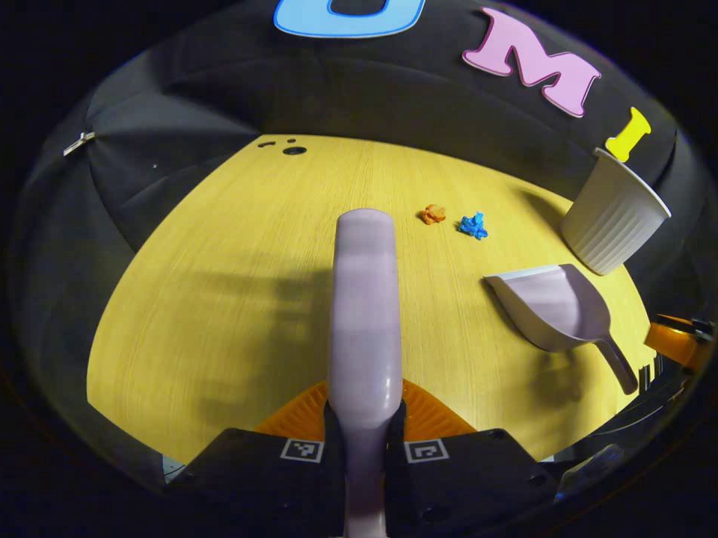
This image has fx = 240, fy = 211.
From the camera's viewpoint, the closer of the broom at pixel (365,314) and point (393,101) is the broom at pixel (365,314).
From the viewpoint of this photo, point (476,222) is 12.7 inches away.
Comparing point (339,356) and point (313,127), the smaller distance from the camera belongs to point (339,356).
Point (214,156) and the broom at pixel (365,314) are 24.8 inches apart.
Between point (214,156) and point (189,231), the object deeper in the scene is point (214,156).
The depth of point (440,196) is 15.8 inches.
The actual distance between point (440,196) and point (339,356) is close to 15.3 inches.
